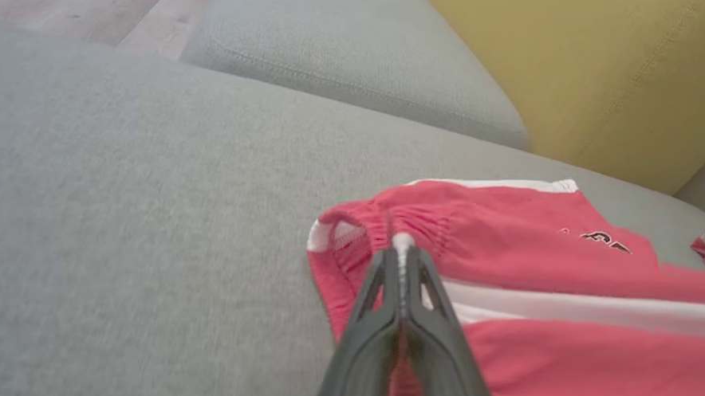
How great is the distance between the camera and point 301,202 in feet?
0.855

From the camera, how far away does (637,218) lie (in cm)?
40.0

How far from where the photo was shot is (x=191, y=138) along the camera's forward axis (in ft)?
0.942

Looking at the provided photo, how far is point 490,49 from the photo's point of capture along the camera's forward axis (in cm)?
93.9

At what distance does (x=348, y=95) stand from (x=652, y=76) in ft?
1.505

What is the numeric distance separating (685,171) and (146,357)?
0.876 m

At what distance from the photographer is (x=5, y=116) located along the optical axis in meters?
0.257

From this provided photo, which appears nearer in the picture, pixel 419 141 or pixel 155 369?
pixel 155 369

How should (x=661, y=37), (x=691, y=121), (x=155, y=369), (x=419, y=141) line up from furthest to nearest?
(x=691, y=121), (x=661, y=37), (x=419, y=141), (x=155, y=369)

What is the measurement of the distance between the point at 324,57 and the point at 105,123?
0.355 m

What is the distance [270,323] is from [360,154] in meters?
0.177

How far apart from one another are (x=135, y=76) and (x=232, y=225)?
19.4 centimetres

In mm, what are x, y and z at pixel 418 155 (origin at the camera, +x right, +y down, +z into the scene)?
(61, -39, 361)

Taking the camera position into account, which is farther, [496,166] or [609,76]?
[609,76]

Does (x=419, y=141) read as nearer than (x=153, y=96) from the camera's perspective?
No

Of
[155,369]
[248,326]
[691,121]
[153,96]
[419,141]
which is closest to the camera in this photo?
[155,369]

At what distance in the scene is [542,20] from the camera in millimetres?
766

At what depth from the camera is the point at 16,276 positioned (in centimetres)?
17.9

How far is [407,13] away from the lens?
85.1cm

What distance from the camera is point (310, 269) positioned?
219 millimetres

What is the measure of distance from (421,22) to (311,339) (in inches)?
32.19

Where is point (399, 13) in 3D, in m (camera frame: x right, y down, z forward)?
(0.097, -0.378, 0.820)

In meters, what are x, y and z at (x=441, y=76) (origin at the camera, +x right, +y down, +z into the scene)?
(0.147, -0.200, 0.646)
